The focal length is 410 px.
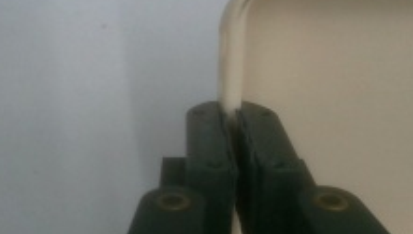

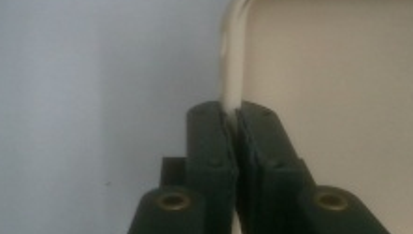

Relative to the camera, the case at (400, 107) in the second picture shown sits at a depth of sixteen centimetres.
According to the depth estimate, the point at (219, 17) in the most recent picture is twenty-one centimetres from the camera.
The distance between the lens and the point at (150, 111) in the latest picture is nineteen centimetres.
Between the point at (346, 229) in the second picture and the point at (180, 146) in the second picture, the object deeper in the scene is the point at (180, 146) in the second picture.
